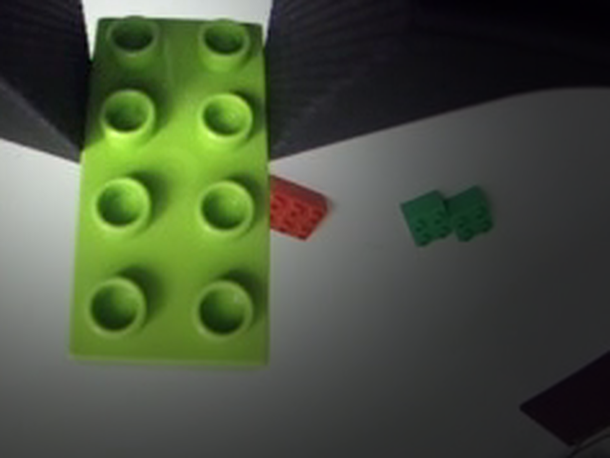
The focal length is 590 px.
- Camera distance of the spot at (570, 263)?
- approx. 52 cm
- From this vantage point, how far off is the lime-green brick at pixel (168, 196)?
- approx. 10 cm
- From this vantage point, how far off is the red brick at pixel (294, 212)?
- approx. 41 cm
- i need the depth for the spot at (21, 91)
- approx. 6 cm
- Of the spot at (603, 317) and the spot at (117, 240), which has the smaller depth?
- the spot at (117, 240)
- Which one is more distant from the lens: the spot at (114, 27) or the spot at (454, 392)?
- the spot at (454, 392)
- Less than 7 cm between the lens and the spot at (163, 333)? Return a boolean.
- false
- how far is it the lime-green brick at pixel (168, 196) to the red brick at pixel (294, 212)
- approx. 31 cm
